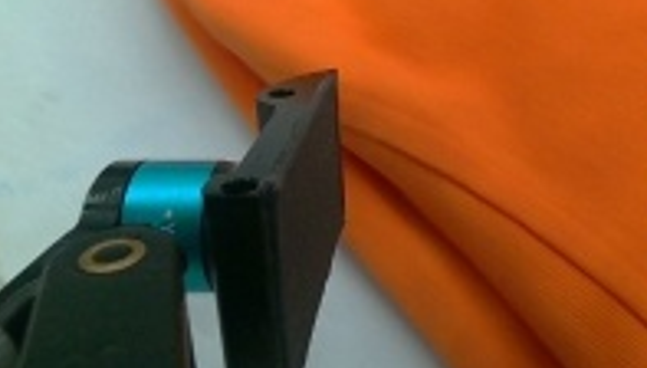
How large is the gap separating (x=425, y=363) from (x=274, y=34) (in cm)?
7.3

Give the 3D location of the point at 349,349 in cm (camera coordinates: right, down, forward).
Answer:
(0.5, 3.0, 13.5)

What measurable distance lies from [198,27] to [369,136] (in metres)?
0.054

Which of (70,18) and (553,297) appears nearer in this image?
(553,297)

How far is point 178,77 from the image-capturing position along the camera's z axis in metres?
0.162

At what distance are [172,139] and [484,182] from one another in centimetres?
6.7

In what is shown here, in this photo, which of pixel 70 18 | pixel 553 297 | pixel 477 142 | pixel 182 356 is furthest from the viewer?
pixel 70 18

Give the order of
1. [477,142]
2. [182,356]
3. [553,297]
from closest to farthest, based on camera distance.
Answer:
[182,356]
[553,297]
[477,142]

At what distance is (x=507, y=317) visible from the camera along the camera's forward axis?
119 mm

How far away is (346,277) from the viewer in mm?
135

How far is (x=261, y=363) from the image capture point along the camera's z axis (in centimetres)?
8.0

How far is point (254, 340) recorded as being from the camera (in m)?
0.079

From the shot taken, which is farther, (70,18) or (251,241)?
(70,18)

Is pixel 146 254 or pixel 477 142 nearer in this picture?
pixel 146 254

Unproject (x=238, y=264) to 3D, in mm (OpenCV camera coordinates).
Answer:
(-8, 8, 77)

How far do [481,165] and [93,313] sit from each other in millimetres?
83

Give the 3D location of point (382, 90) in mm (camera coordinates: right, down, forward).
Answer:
(12, -19, 142)

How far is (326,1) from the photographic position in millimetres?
163

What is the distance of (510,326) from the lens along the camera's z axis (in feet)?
0.385

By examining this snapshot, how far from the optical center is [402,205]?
134mm

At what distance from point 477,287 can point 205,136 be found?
0.218 feet

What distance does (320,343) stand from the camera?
13.6cm

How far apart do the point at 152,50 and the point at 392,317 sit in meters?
0.080
